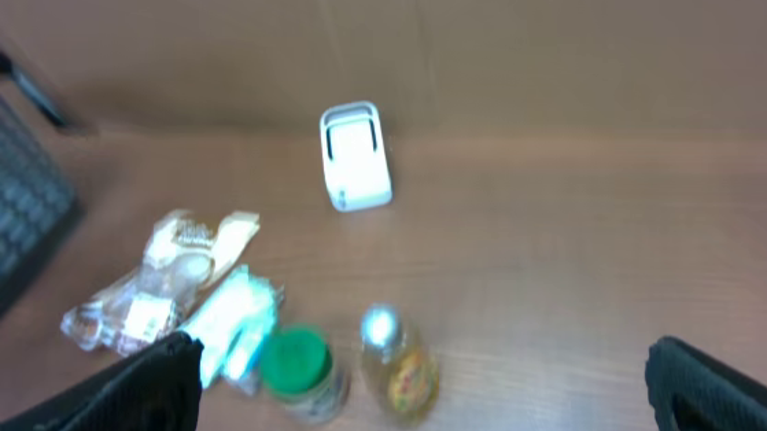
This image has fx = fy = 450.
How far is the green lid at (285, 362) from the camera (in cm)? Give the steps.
Actual span ≈ 6.5 cm
Edges: (260, 371), (327, 349)
Apparent span = √((327 - 260)² + (371 - 349)²) = 71 px
Distance from the camera = focal length × actual span / apparent span = 450 × 6.5 / 71 = 41.2 cm
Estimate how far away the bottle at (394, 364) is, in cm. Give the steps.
Actual span ≈ 5.8 cm
Edges: (367, 381), (425, 346)
Apparent span = √((425 - 367)² + (381 - 346)²) = 68 px
Distance from the camera = focal length × actual span / apparent span = 450 × 5.8 / 68 = 38.4 cm
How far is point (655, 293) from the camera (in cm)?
50.5
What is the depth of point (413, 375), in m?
0.388
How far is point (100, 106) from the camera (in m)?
0.893
